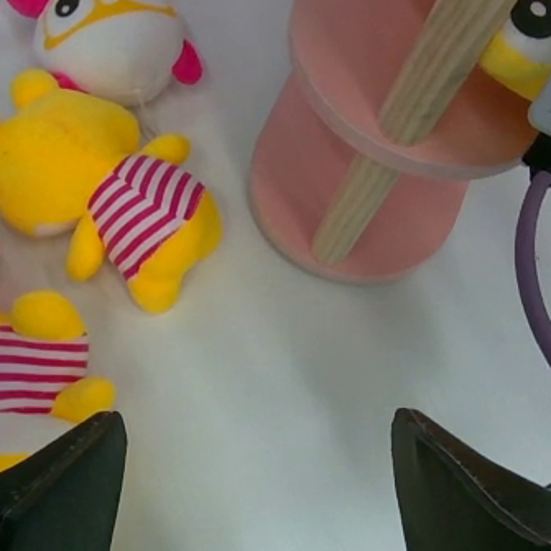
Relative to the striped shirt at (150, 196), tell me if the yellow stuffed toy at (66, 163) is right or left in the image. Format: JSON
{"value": "left"}
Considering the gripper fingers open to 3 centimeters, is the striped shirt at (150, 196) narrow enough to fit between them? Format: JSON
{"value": false}
